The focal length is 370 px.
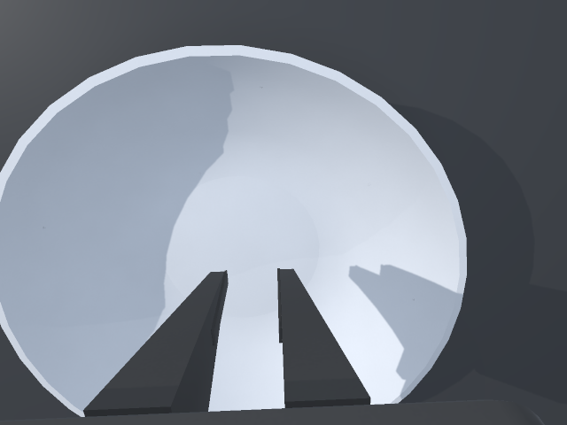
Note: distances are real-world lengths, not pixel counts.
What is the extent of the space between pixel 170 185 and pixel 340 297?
0.340ft

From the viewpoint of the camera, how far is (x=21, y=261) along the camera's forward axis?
0.497 feet

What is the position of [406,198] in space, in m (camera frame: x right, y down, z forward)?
(0.052, -0.006, 0.158)

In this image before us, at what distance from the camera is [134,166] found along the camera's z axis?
0.164 m

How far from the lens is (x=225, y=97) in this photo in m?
0.144

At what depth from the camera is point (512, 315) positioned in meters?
0.218

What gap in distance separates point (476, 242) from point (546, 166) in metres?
0.049

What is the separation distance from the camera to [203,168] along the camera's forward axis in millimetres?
174

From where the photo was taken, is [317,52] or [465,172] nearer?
[317,52]

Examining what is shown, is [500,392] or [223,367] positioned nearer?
[223,367]

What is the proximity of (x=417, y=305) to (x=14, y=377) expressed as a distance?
231 millimetres

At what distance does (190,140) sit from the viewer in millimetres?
163

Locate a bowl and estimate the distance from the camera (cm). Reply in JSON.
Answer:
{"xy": [234, 200], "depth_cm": 18.1}

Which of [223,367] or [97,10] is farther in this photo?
[223,367]

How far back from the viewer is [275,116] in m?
0.153

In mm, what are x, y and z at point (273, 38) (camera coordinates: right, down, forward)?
(-4, -74, 159)

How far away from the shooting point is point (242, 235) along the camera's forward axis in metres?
0.188

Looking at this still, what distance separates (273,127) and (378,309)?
104mm
